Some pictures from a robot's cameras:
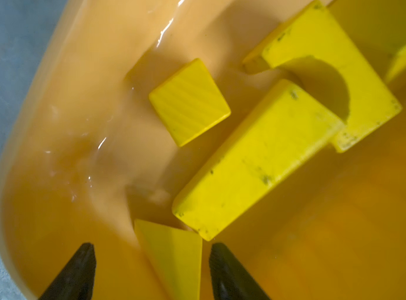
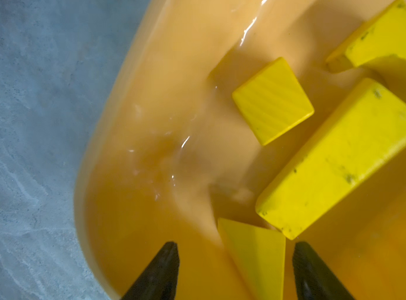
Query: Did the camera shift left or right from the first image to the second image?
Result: left
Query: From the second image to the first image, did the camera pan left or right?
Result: right
